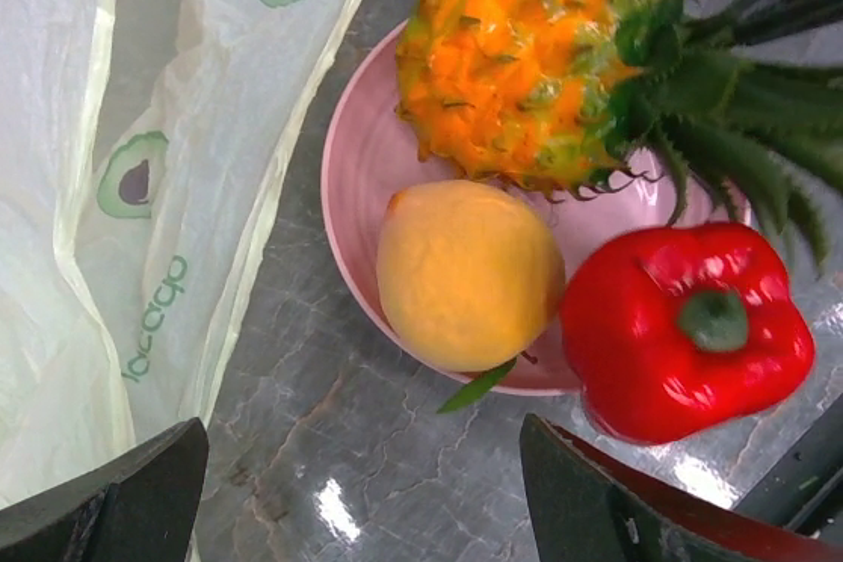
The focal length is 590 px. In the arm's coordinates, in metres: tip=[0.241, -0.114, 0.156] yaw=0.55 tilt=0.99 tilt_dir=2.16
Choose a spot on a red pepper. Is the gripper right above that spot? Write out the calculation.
Red pepper: at (686, 334)
Where the gripper would land: (384, 428)
Gap right in the image ≈ 0.097 m
Gap up in the image ≈ 0.028 m
Image right, in the arm's axes = (cos(yaw), sin(yaw)) = (cos(0.55), sin(0.55)) = (0.853, 0.523)
Image up, in the arm's axes = (-sin(yaw), cos(yaw)) = (-0.523, 0.853)
Move = gap right × image right + gap up × image up = 0.097 × (0.853, 0.523) + 0.028 × (-0.523, 0.853) = (0.068, 0.075) m
Goal = tip + move = (0.241, -0.114) + (0.068, 0.075) = (0.309, -0.039) m
Length of the move = √(0.068² + 0.075²) = 0.101 m
Lined up (within 0.02 m)? 0.101 ≥ 0.02, so no
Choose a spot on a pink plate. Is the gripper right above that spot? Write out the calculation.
Pink plate: at (370, 160)
Where the gripper would land: (384, 428)
Gap right in the image ≈ -0.005 m
Gap up in the image ≈ 0.135 m
Image right, in the arm's axes = (cos(yaw), sin(yaw)) = (cos(0.55), sin(0.55)) = (0.853, 0.523)
Image up, in the arm's axes = (-sin(yaw), cos(yaw)) = (-0.523, 0.853)
Move = gap right × image right + gap up × image up = -0.005 × (0.853, 0.523) + 0.135 × (-0.523, 0.853) = (-0.075, 0.113) m
Goal = tip + move = (0.241, -0.114) + (-0.075, 0.113) = (0.166, -0.001) m
Length of the move = √((-0.075)² + 0.113²) = 0.136 m
Lined up (within 0.02 m)? 0.136 ≥ 0.02, so no
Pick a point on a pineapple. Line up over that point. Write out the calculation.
Pineapple: at (535, 91)
Where the gripper would land: (384, 428)
Gap right in the image ≈ 0.059 m
Gap up in the image ≈ 0.120 m
Image right, in the arm's axes = (cos(yaw), sin(yaw)) = (cos(0.55), sin(0.55)) = (0.853, 0.523)
Image up, in the arm's axes = (-sin(yaw), cos(yaw)) = (-0.523, 0.853)
Move = gap right × image right + gap up × image up = 0.059 × (0.853, 0.523) + 0.120 × (-0.523, 0.853) = (-0.012, 0.133) m
Goal = tip + move = (0.241, -0.114) + (-0.012, 0.133) = (0.229, 0.019) m
Length of the move = √((-0.012)² + 0.133²) = 0.134 m
Already lined up (within 0.02 m)? 0.134 ≥ 0.02, so no
